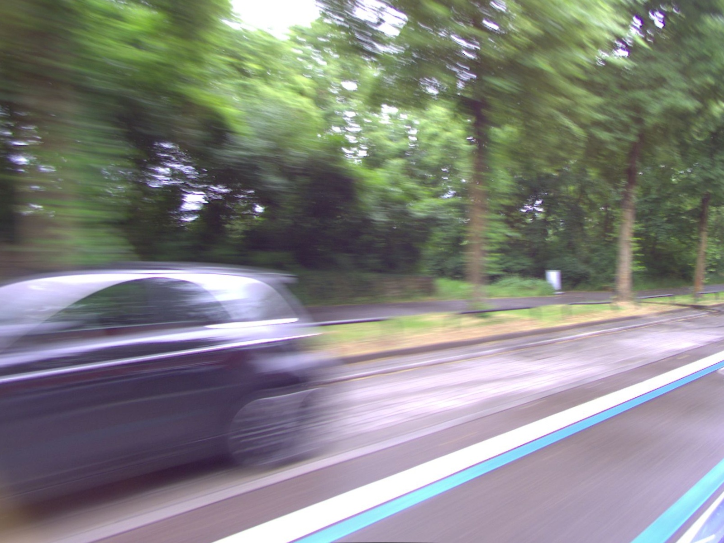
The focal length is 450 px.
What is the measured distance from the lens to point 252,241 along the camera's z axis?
15387mm

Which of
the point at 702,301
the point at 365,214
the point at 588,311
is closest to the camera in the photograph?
the point at 588,311

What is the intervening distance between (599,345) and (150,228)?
425 inches

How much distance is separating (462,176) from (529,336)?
4350mm

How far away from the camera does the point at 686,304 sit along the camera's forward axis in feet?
56.6

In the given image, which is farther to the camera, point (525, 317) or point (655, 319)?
point (655, 319)

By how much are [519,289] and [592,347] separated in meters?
12.0

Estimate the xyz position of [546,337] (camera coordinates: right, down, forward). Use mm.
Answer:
(3803, 1310, 9102)

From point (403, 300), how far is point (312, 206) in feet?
13.8

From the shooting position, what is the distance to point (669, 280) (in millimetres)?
30239

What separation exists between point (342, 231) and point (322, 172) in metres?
1.85

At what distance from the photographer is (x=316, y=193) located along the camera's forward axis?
506 inches

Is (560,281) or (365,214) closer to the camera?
(365,214)

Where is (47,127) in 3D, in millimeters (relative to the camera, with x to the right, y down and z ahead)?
(-3588, -1591, 5310)

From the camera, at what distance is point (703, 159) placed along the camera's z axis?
17.4 meters

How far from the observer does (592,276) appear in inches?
982

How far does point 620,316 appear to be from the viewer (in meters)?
11.9

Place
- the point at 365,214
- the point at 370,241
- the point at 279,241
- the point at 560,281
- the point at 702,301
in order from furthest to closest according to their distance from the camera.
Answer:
the point at 560,281
the point at 702,301
the point at 370,241
the point at 365,214
the point at 279,241

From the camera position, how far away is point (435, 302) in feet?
47.3

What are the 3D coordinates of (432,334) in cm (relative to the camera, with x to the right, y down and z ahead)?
(130, 111, 823)

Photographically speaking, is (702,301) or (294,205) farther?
(702,301)

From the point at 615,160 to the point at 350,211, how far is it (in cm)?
1191

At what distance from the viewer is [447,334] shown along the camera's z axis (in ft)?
27.2
